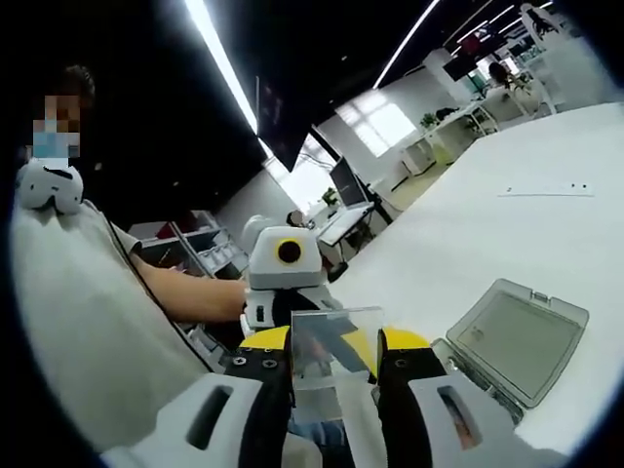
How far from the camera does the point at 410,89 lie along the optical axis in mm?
4123

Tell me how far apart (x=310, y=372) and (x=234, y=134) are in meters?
3.517

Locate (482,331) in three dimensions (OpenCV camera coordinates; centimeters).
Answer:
(19.3, 11.9, 18.2)

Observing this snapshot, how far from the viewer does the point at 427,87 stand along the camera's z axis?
404.4 centimetres

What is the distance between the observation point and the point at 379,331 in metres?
0.102

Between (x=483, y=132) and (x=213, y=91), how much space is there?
4235mm

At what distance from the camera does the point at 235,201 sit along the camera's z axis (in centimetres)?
436.2

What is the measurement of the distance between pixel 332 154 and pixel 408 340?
3.304 ft

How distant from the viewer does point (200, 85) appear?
55.20 inches

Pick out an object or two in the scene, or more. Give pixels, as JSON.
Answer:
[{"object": "light short-sleeved shirt", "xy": [78, 322]}, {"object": "transparent rectangular divider", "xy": [336, 341]}]

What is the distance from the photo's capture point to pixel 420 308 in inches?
13.35

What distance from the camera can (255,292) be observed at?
19.5 cm

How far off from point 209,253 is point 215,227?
852mm

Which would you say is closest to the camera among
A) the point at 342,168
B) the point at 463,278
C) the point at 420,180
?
the point at 463,278

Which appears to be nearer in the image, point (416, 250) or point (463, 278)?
point (463, 278)

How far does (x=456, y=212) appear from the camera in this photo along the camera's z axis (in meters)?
0.508

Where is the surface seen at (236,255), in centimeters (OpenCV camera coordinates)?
(-140.0, 29.4, 293.4)

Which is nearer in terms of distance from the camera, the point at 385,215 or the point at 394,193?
the point at 385,215
